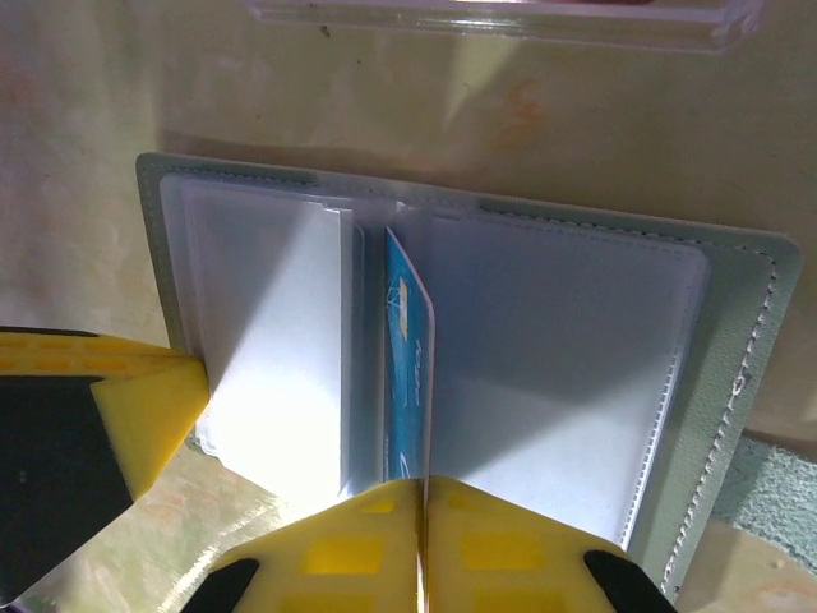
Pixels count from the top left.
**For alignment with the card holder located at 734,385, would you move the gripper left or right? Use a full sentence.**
Relative to the end effector, the card holder located at 734,385 falls on the right.

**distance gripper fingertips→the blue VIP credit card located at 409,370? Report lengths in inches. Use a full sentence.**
Distance from the claw tips to the blue VIP credit card located at 409,370 is estimated at 1 inch.

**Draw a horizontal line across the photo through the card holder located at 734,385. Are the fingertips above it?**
No.

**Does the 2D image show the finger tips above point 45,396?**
No.

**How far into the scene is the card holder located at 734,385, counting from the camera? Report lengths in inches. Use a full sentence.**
From the lens, the card holder located at 734,385 is about 4 inches away.

